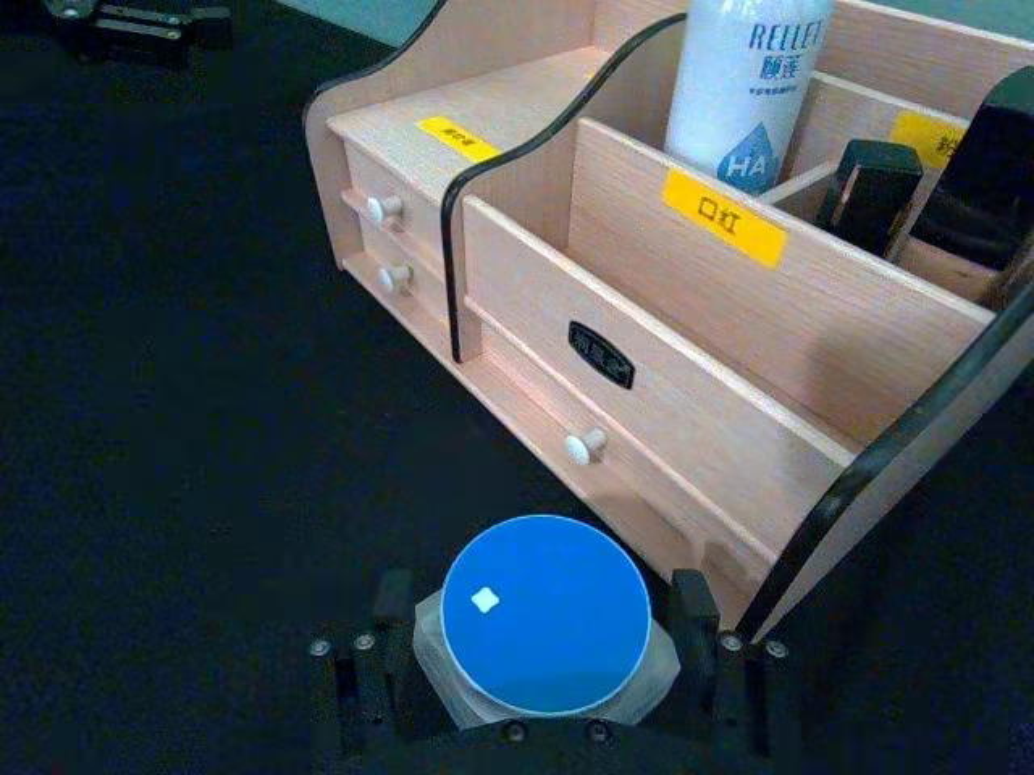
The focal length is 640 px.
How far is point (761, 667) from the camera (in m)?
0.13
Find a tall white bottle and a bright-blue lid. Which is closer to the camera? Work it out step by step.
Tall white bottle: at (748, 49), depth ~ 19.6 cm
Bright-blue lid: at (546, 617), depth ~ 15.6 cm
Depths: 15.6 < 19.6
Answer: bright-blue lid
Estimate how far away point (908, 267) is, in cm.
19.2
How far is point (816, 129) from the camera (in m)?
0.23
